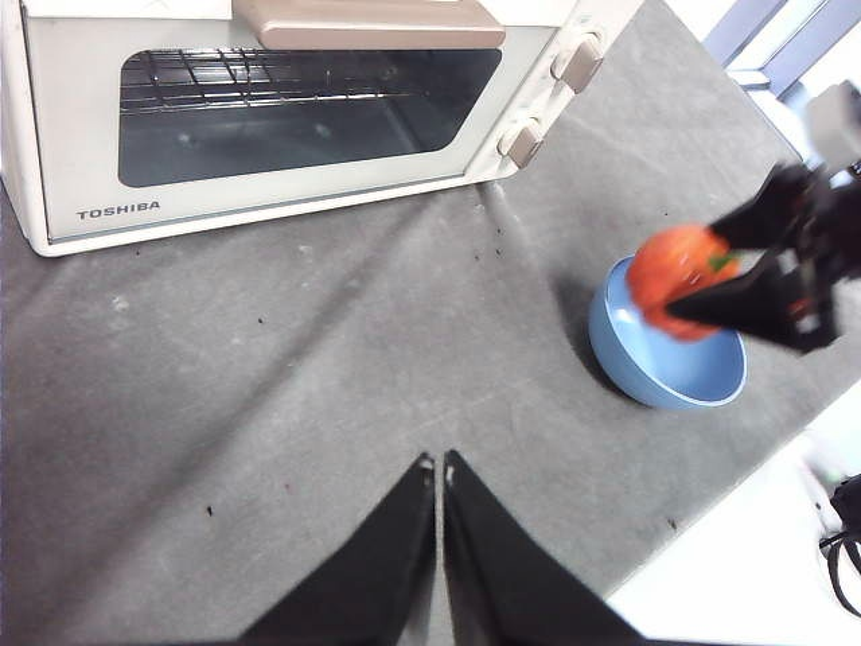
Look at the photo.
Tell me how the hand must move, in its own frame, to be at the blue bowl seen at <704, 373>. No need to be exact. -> 21 cm right, 14 cm down and 34 cm forward
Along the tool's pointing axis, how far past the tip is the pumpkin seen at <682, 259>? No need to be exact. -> 29 cm
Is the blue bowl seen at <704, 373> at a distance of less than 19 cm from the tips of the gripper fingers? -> no
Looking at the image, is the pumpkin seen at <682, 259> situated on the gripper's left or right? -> right
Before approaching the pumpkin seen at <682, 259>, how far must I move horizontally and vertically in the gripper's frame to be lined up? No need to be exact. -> 16 cm right and 3 cm down
